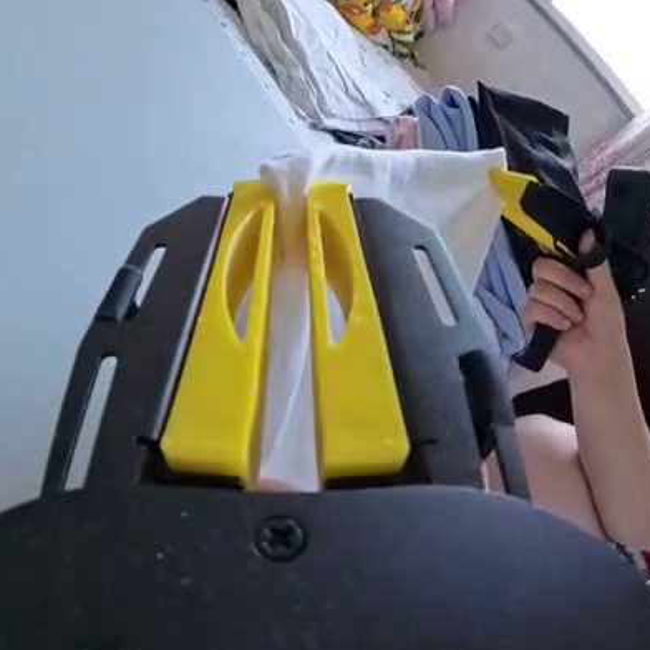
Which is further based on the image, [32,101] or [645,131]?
[645,131]

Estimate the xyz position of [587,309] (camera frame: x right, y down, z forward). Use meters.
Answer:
(0.217, -0.001, 0.359)

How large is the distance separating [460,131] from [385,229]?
512 millimetres

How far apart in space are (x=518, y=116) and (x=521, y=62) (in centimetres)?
127.1

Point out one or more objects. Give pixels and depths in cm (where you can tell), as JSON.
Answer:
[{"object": "grey board", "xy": [38, 92], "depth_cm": 26.3}, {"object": "white short sleeve", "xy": [395, 183]}]

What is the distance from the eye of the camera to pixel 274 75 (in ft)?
1.928

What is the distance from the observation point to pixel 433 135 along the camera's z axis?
538mm

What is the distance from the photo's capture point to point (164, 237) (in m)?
0.096

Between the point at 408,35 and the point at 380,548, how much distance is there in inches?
66.90

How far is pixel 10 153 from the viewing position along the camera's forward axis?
23.1 cm

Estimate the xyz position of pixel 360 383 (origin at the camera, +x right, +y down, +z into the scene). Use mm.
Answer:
(6, 10, 78)

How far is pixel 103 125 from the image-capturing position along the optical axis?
299 mm

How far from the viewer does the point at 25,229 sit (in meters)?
0.225

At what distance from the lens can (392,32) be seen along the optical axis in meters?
1.340

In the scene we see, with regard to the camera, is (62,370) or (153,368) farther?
(62,370)

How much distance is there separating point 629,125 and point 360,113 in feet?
4.241

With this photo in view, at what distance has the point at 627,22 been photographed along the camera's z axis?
1.375 m

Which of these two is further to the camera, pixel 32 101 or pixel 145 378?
pixel 32 101
